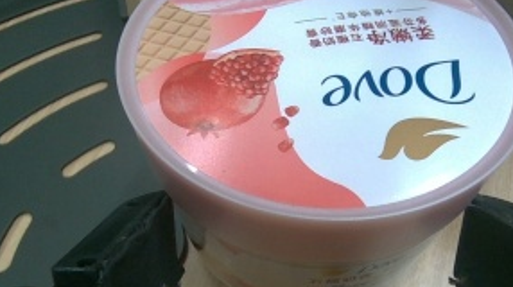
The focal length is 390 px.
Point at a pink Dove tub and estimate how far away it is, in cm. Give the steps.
Position in the image: (330, 124)
Endpoints: (146, 150), (512, 150)
Apparent size = 512 - 146 = 366 px
True size ≈ 6.6 cm
Distance from the camera = focal length * true size / apparent size = 390 * 6.6 / 366 = 7.0 cm
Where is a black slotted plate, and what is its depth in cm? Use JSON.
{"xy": [6, 178], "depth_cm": 16.9}
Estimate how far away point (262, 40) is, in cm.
8.2
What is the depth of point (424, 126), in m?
0.072
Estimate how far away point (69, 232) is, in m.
0.155
